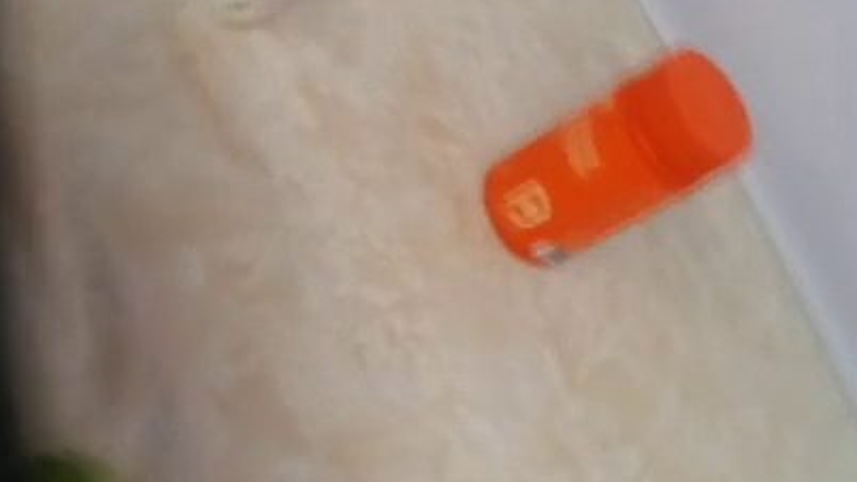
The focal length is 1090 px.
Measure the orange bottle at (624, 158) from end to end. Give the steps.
Physical span ≈ 11.5 cm
Endpoints: (501, 238), (734, 88)
Span in pixels = √((734 − 501)² + (238 − 88)²) = 277 px
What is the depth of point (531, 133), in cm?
50.9
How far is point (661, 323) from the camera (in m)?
0.502
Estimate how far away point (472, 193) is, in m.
0.467
